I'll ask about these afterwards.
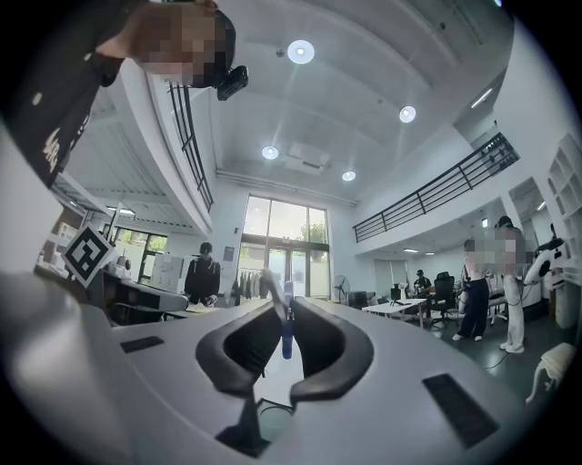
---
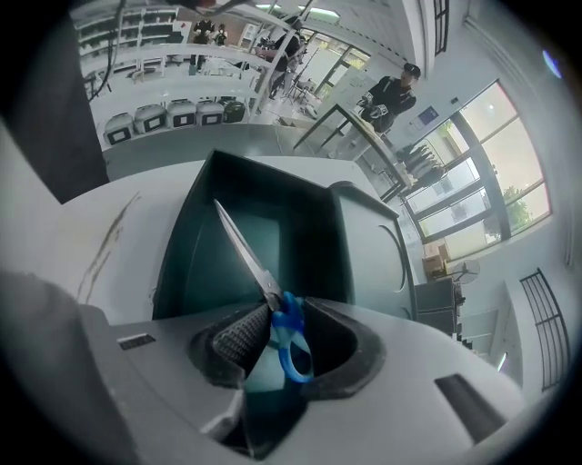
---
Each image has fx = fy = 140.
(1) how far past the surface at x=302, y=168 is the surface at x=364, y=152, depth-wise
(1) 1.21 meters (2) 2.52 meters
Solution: 2
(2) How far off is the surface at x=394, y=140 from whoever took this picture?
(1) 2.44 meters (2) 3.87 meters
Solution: 1
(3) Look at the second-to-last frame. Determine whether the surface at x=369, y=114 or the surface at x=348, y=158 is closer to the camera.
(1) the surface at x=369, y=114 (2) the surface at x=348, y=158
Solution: 1
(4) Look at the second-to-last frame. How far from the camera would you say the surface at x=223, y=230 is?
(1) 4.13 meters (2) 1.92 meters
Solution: 1
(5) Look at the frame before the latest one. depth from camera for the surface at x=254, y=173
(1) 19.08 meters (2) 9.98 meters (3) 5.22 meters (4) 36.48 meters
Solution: 3
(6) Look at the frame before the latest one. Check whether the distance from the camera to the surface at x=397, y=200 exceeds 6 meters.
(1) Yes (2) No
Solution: 2
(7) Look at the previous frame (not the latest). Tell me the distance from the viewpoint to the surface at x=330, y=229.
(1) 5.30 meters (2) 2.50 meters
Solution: 1
